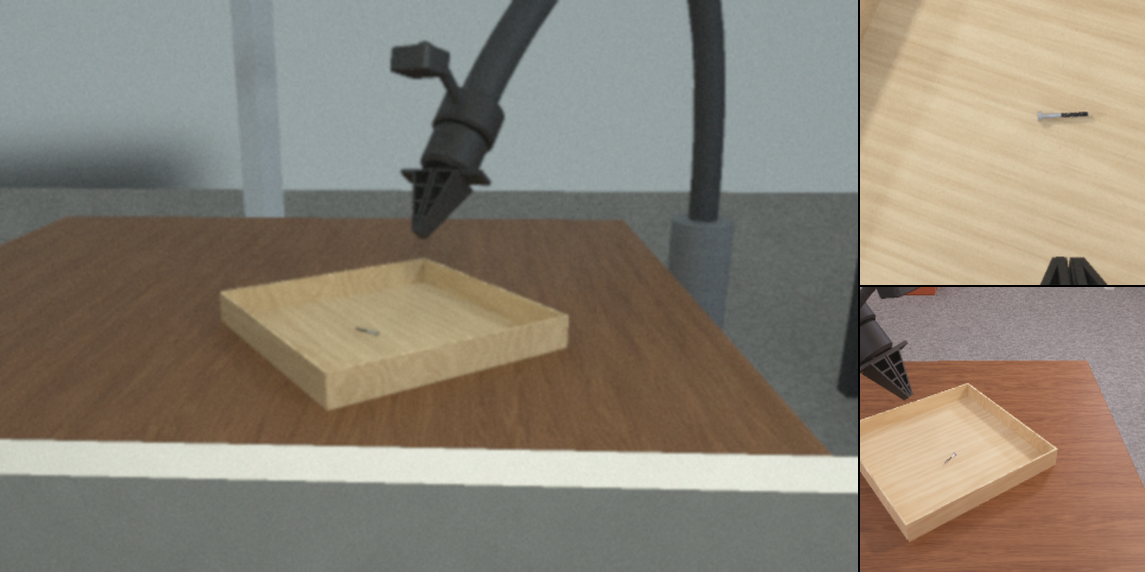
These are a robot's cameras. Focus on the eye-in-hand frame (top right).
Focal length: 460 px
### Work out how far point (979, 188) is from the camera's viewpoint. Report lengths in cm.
~24.0 centimetres

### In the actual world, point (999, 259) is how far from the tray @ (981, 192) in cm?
~3.5 centimetres

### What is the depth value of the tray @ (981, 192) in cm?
~23.9 centimetres

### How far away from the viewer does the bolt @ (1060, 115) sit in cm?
~24.1 centimetres

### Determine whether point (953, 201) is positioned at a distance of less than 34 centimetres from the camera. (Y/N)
Y

